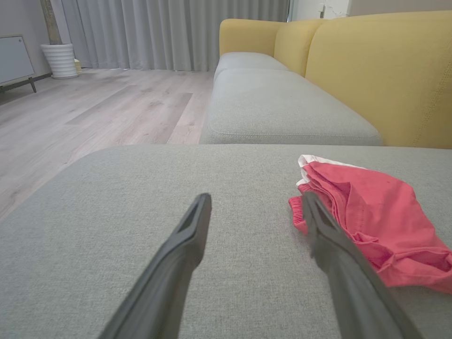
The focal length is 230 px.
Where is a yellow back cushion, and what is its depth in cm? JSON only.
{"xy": [430, 71], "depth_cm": 59.3}
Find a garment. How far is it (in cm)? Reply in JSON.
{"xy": [369, 199], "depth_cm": 24.6}
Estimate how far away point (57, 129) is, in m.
1.414
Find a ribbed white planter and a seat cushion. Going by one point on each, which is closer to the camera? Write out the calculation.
Ribbed white planter: pixel (57, 52), depth ≈ 252.0 cm
Seat cushion: pixel (270, 108), depth ≈ 73.6 cm
Comparison: 73.6 < 252.0
Answer: seat cushion
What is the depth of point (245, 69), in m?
1.384
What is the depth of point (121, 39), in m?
3.186
